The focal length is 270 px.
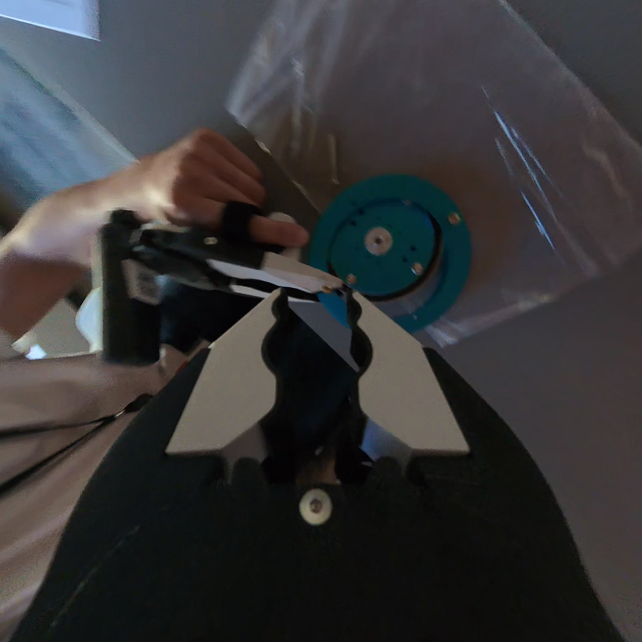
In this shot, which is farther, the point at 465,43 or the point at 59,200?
the point at 59,200

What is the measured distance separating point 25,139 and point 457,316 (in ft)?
7.150

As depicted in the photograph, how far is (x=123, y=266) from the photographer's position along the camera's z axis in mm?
202

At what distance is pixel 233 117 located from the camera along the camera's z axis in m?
0.247

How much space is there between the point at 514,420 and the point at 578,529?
114mm

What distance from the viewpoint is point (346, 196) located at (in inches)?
8.03

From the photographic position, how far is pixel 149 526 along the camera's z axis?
4.7cm

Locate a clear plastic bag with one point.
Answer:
(451, 104)

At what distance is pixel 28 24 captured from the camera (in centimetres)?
28.9

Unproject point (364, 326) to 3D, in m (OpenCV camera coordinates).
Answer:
(0.017, 0.002, 0.104)

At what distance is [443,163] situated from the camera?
0.205 meters

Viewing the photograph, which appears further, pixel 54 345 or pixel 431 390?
pixel 54 345

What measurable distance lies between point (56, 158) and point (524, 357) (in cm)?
203.0

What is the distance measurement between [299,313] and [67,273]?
28.2cm

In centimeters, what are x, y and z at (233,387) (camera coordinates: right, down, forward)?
(-2.6, 1.9, 7.9)

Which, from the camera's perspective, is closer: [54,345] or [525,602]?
[525,602]

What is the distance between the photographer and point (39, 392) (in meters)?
0.275

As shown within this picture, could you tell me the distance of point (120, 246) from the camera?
0.206 m
